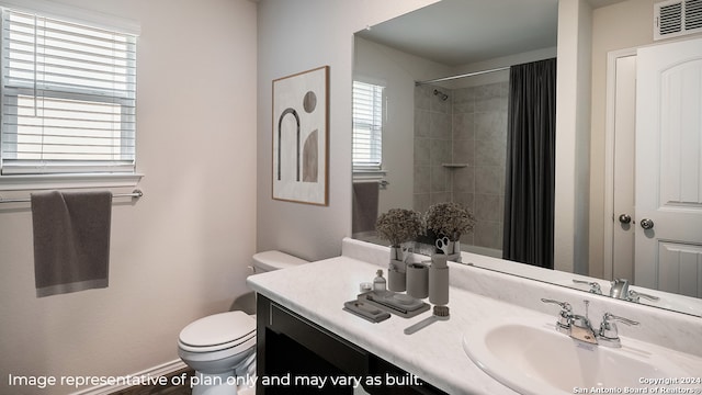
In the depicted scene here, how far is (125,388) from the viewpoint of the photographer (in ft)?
6.60

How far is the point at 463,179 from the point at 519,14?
1.97 ft

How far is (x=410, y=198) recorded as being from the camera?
1584 mm

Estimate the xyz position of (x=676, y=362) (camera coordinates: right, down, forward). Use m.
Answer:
(0.76, 0.39, 0.84)

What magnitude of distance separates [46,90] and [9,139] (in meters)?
0.29

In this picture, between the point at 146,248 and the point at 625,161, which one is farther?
the point at 146,248

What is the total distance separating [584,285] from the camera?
108 cm

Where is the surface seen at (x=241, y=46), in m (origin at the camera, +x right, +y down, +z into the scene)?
(-0.73, -1.02, 2.41)

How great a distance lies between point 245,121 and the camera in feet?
8.05

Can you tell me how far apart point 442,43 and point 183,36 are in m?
1.58

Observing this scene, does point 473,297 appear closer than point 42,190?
Yes

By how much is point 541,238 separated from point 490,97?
53 cm

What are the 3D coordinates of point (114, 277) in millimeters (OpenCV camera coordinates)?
(-1312, 441, 1984)

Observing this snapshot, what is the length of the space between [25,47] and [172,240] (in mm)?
1182

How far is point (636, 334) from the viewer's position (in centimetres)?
95

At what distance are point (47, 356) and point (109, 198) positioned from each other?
33.5 inches

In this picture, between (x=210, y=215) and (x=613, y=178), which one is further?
(x=210, y=215)

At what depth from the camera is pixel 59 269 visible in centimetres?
173

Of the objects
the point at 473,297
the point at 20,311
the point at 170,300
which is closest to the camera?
the point at 473,297

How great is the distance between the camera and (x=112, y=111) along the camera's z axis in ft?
6.40

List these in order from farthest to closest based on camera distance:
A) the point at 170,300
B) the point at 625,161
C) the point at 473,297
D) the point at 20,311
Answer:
the point at 170,300 → the point at 20,311 → the point at 473,297 → the point at 625,161

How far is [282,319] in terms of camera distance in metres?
1.30

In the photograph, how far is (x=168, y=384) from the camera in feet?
6.81
